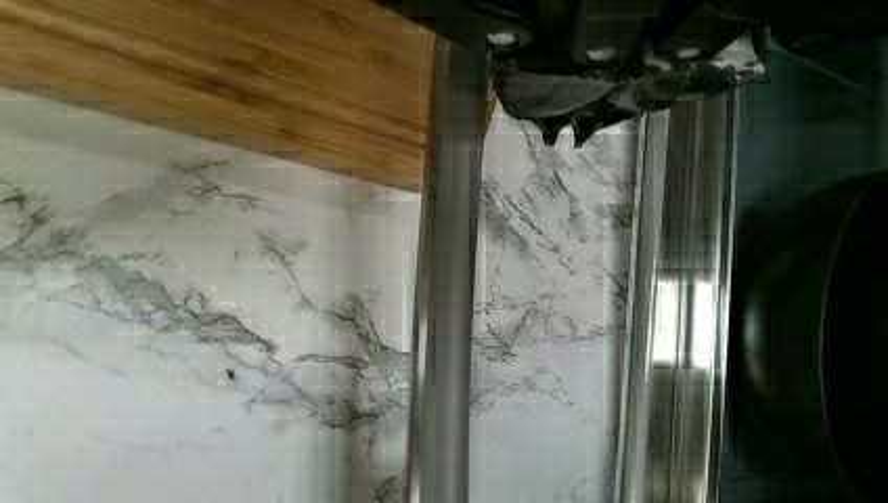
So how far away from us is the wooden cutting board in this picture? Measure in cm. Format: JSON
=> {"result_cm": 24.2}
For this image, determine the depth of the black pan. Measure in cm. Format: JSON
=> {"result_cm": 27.1}
